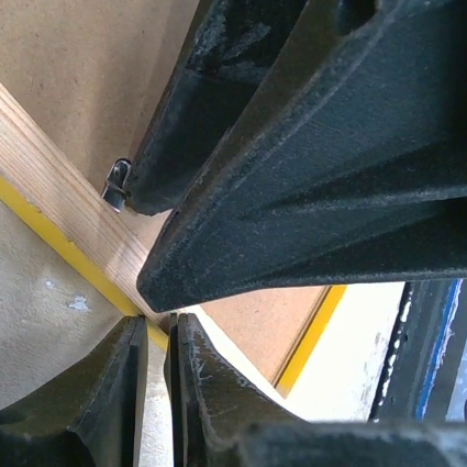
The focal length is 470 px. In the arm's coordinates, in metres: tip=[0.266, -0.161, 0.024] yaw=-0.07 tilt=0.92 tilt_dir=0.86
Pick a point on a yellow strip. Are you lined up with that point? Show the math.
Yellow strip: at (306, 346)
Going straight down, the gripper lands at: (131, 314)
Gap right in the image ~ 0.085 m
Gap up in the image ~ -0.027 m
Image right, in the arm's axes = (cos(yaw), sin(yaw)) = (cos(-0.07), sin(-0.07)) = (0.998, -0.070)
Image up, in the arm's axes = (-sin(yaw), cos(yaw)) = (0.070, 0.998)
Move = gap right * image right + gap up * image up = 0.085 * (0.998, -0.070) + (-0.027) * (0.070, 0.998) = (0.083, -0.033) m
Target = tip + move = (0.266, -0.161) + (0.083, -0.033) = (0.349, -0.194) m
Distance to move = sqrt(0.083**2 + (-0.033)**2) = 0.089 m
Lined up (within 0.02 m)? 0.089 >= 0.02, so no
